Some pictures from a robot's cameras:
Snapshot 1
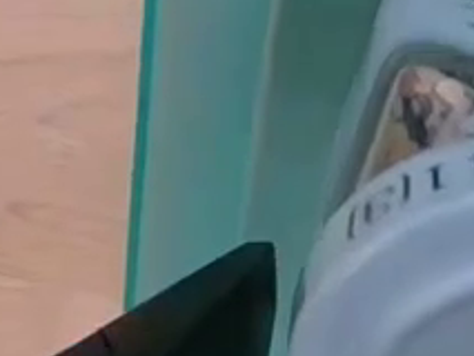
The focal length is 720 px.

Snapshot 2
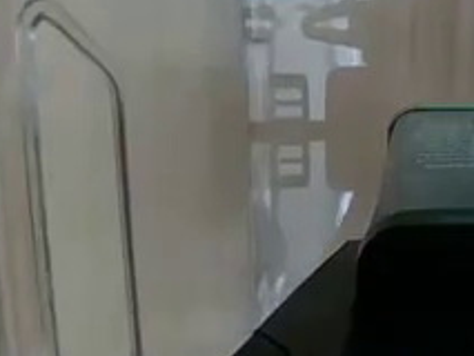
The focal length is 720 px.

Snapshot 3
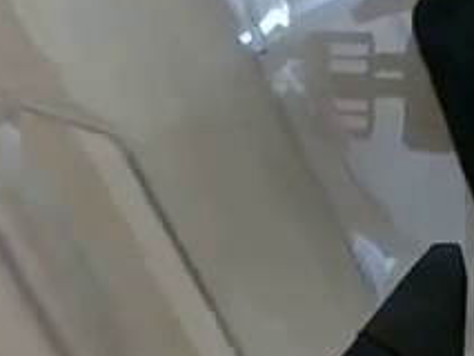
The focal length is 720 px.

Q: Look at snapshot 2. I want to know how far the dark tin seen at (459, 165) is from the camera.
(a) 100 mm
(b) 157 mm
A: a
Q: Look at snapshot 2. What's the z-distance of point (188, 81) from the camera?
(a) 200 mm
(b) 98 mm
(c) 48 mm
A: a
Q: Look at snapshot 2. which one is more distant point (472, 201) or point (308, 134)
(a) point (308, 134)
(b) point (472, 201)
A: a
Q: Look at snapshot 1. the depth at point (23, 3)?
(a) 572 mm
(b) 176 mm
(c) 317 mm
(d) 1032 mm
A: b
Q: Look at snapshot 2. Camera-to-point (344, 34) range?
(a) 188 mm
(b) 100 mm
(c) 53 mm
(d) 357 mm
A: a
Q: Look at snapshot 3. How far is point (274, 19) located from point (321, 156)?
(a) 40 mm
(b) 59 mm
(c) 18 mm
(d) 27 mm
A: a
